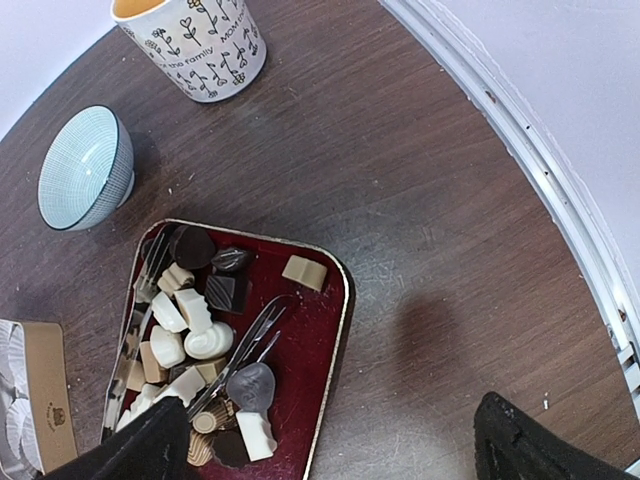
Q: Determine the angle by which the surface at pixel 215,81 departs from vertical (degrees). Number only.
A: 1
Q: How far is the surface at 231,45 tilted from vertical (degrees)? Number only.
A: 2
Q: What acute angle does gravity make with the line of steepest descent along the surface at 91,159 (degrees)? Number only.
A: 62
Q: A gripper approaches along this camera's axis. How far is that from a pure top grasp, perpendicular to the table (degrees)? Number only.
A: 16
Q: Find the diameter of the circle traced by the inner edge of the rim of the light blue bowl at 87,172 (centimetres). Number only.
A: 10.5
